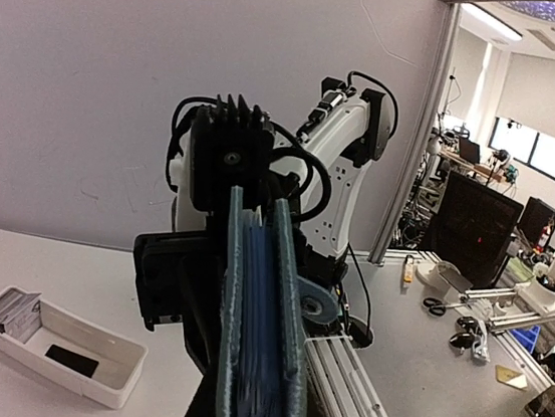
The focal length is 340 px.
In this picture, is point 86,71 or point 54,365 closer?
point 54,365

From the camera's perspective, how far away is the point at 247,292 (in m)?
0.08

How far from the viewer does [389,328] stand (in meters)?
0.68

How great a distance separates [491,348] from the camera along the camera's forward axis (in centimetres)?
66.6

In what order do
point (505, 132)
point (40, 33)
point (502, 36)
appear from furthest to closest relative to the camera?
point (505, 132), point (502, 36), point (40, 33)

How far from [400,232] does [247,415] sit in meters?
2.90

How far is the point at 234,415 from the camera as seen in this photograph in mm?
65

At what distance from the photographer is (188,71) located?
2.045 feet

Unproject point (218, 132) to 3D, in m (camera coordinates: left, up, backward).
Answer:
(0.025, 0.032, -0.139)

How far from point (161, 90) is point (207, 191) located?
55.7cm

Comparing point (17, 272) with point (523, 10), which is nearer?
point (17, 272)

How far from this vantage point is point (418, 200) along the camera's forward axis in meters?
3.08

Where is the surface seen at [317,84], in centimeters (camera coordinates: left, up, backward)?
(-8.8, 26.1, -69.2)

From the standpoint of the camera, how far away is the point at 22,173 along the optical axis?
0.62 metres

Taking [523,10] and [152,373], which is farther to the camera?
[523,10]

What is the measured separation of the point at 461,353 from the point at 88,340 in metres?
0.73

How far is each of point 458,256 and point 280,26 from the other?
174.2 cm

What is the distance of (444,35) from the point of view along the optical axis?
2.262 feet

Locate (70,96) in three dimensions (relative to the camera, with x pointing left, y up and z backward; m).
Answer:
(0.423, 0.227, -0.586)

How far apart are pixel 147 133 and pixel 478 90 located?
5.40m

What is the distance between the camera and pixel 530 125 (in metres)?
4.29

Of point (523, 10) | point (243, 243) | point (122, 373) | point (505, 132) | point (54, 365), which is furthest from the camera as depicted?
point (505, 132)

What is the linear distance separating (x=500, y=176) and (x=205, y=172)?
2.92 meters
